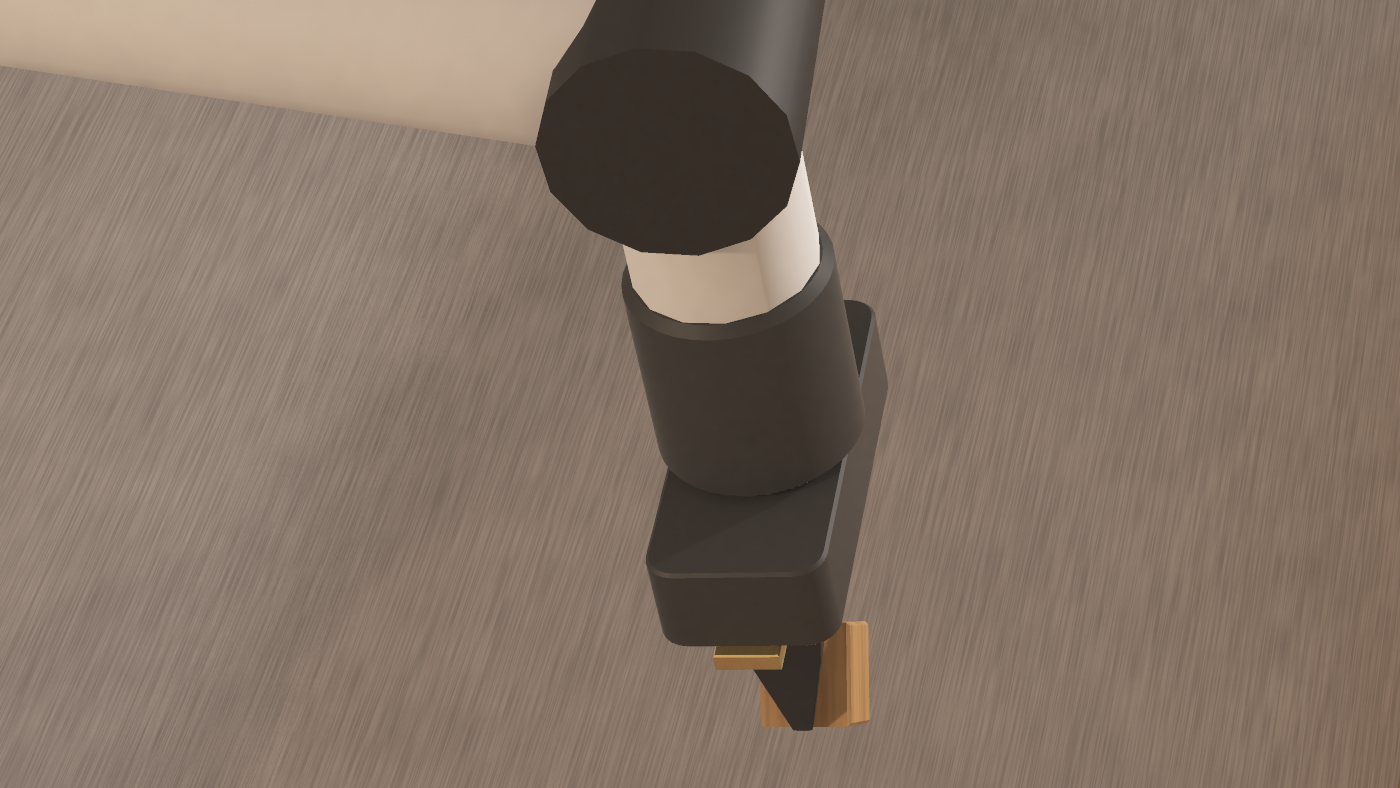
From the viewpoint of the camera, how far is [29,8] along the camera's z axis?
47.35 inches

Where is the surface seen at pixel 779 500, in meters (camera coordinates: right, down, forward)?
(0.023, 0.031, 1.286)

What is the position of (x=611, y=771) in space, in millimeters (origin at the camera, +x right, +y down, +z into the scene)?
(-33, 141, 1654)

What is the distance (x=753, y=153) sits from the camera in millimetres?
1192

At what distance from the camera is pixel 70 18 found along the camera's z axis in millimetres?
1203

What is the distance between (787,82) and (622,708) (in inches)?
20.91

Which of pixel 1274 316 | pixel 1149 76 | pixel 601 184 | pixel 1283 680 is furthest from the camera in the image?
pixel 1149 76

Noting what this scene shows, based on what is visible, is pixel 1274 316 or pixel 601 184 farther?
pixel 1274 316

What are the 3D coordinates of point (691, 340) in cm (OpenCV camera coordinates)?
(-0.2, -1.5, 125.0)

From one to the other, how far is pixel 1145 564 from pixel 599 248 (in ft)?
0.957

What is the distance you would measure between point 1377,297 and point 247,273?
0.475m

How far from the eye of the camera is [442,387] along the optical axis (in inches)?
71.49

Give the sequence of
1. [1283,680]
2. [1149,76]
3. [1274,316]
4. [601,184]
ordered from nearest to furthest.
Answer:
1. [601,184]
2. [1283,680]
3. [1274,316]
4. [1149,76]

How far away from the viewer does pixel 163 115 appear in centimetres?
195.2

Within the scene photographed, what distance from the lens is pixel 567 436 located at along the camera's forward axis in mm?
1793

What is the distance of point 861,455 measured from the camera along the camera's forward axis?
4.323ft

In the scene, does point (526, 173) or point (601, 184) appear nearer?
point (601, 184)

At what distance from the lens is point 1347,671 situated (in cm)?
169.1

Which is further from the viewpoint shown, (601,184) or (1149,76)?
(1149,76)

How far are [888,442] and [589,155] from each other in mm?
606

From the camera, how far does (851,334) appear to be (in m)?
1.338

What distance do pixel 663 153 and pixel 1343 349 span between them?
2.274 ft

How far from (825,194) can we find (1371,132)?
243 mm
